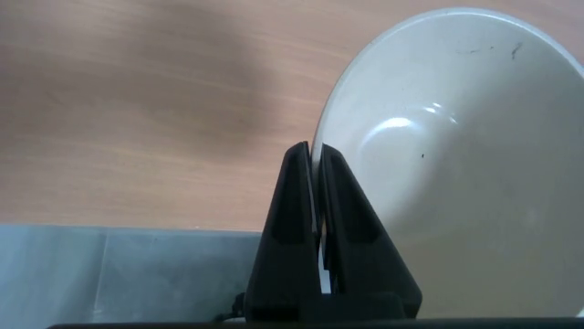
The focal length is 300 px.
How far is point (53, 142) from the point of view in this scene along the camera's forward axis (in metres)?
0.208

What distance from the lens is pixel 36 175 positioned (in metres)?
0.203

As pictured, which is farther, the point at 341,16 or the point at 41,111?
the point at 341,16

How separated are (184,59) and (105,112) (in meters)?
0.078

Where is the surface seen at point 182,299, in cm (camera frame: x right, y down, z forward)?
(-30.8, 37.4, 84.5)

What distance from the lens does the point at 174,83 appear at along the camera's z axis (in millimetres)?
247

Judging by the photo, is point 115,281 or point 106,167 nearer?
point 106,167

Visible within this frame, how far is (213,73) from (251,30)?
63mm

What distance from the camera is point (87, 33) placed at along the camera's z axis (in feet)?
0.757

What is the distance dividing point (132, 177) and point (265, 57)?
0.525 ft

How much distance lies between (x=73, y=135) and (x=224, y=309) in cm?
82.1

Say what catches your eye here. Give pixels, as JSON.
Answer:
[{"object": "deep bowl", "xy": [456, 164]}]

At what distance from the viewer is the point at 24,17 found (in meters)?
0.217

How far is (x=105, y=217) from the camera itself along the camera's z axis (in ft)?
0.707

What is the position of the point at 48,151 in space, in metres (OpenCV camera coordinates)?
(-0.169, -0.012, 0.206)

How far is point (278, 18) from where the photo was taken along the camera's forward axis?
0.992ft

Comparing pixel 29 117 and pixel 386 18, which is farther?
pixel 386 18

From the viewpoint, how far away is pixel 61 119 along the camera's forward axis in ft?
0.693
